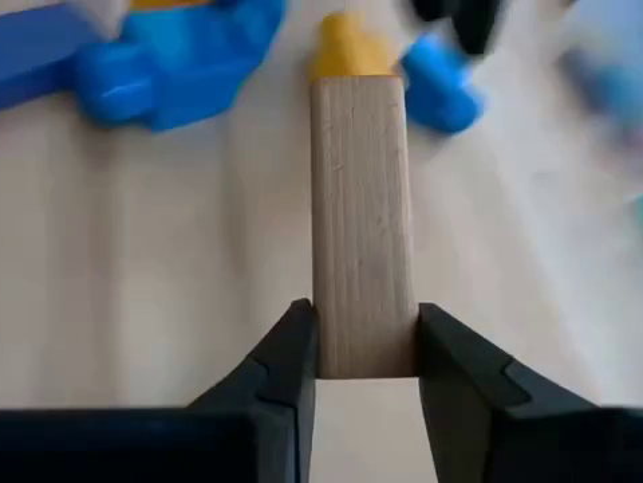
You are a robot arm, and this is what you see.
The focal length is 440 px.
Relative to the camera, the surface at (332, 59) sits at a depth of 0.222m.
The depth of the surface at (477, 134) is 0.297m.
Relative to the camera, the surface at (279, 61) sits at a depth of 0.233m.
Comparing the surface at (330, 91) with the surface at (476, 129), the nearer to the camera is the surface at (330, 91).
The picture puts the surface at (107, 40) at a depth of 0.166m.
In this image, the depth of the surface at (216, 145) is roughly 0.189m.
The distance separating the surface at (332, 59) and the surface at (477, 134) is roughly 0.127m.
